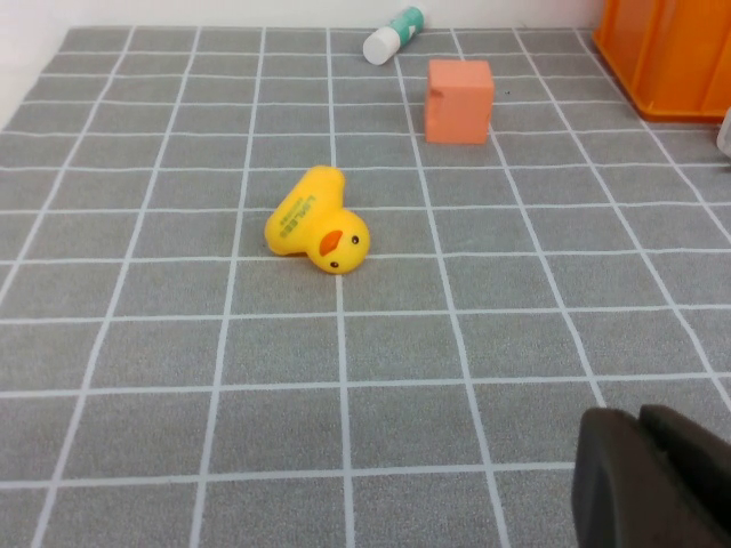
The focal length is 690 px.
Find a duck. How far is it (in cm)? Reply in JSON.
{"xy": [311, 225], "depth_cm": 30.0}
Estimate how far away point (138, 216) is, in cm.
35.4
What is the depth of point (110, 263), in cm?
32.4
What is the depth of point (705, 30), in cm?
40.1
